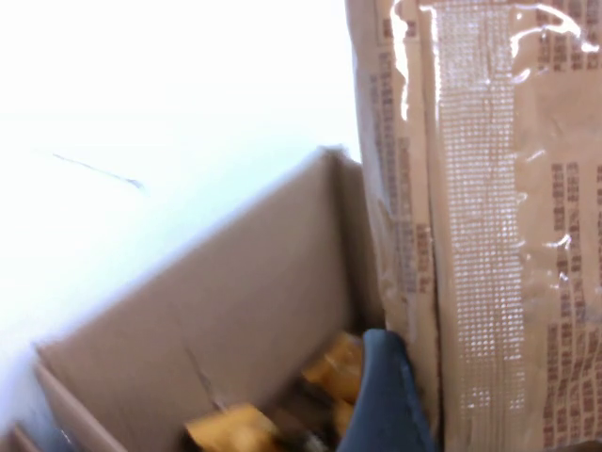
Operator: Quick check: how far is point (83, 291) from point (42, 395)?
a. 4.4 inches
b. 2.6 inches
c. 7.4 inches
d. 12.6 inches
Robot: b. 2.6 inches
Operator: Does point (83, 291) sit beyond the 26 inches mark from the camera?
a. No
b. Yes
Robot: a. No
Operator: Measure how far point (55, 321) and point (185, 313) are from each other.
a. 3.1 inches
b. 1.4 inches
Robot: a. 3.1 inches
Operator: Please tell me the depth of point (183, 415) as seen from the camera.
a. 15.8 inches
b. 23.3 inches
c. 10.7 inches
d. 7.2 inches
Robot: a. 15.8 inches
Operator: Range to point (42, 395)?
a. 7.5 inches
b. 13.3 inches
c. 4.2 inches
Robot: b. 13.3 inches
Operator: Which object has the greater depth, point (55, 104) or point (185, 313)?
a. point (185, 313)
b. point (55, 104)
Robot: a. point (185, 313)
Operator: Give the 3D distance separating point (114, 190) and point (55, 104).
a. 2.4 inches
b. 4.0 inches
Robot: a. 2.4 inches
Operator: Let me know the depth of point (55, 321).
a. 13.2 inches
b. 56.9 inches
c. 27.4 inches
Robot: a. 13.2 inches
